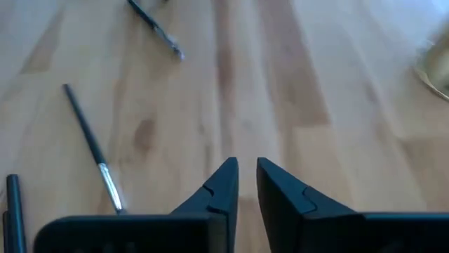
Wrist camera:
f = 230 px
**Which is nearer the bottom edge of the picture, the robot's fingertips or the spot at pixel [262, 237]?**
the spot at pixel [262, 237]

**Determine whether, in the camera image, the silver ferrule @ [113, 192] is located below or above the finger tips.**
below

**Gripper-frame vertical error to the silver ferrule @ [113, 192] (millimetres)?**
52 down

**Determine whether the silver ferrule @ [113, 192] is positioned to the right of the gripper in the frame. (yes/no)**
no

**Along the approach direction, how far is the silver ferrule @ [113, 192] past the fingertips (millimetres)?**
47

